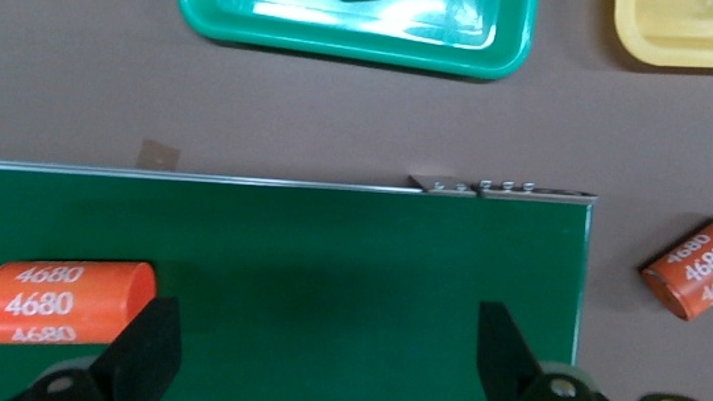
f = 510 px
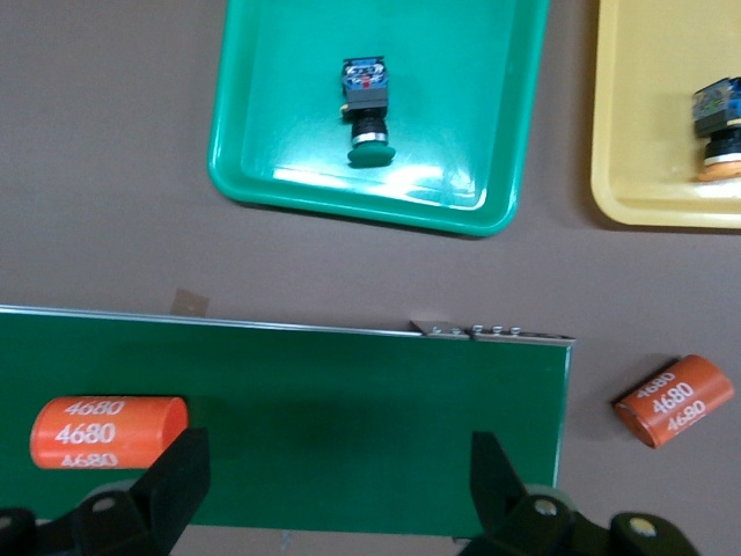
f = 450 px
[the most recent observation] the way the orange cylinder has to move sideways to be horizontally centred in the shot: right.
